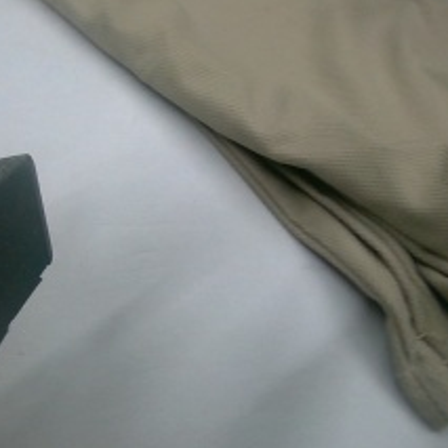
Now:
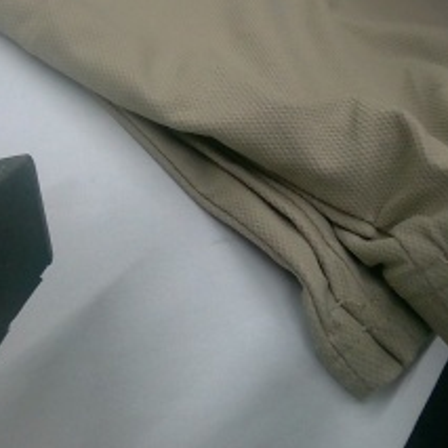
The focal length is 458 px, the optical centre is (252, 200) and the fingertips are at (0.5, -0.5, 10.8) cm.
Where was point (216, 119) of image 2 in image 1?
[314, 154]
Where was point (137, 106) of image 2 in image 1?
[240, 137]
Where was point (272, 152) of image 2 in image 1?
[365, 189]
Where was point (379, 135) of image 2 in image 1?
out of view
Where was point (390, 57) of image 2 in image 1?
out of view
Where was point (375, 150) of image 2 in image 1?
out of view
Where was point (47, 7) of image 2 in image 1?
[162, 42]
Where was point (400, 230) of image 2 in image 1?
out of view
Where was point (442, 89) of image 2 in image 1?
out of view
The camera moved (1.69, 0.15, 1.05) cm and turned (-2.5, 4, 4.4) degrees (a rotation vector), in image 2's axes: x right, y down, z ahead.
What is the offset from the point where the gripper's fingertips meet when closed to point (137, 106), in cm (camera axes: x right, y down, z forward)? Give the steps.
Match in image 1: (240, 137)
Lens distortion: small
Without the rotation = (240, 137) rotated by (2.5, -4, -4.4) degrees = (202, 119)
Disparity in x = 202 − 137 = 65 px
Pixels from centre = 202 − 252 = -50 px
Depth = (focal length × move right − pixels from centre × move ahead) / disparity = (458 × 1.69 − (-50) × 1.05) / 65 = (774.02 − (-52.5)) / 65 = 826.52 / 65 = 12.7 cm
Right of the camera = (x − centre x) × depth / focal length = (137 − 252) × 12.7 / 458 = -3.2 cm
Down from the camera = (y − centre y) × depth / focal length = (106 − 200) × 12.7 / 458 = -2.6 cm
Offset = (right, down, depth) − fingertips = (-3.2, -2.6, 12.7) − (0.5, -0.5, 10.8) = (-3.7, -2.1, 1.9) cm
Between the fingers? no
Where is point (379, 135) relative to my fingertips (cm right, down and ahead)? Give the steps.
Match in image 1: out of view, so can't triangulate
Depth ≈ 10.0 cm
Right of the camera = (x − centre x) × depth / focal length = (379 − 252) × 10.0 / 458 = 2.8 cm
Down from the camera = (y − centre y) × depth / focal length = (135 − 200) × 10.0 / 458 = -1.4 cm
Offset = (right, down, depth) − fingertips = (2.8, -1.4, 10.0) − (0.5, -0.5, 10.8) = (2.3, -0.9, -0.8) cm
Between the fingers? maybe
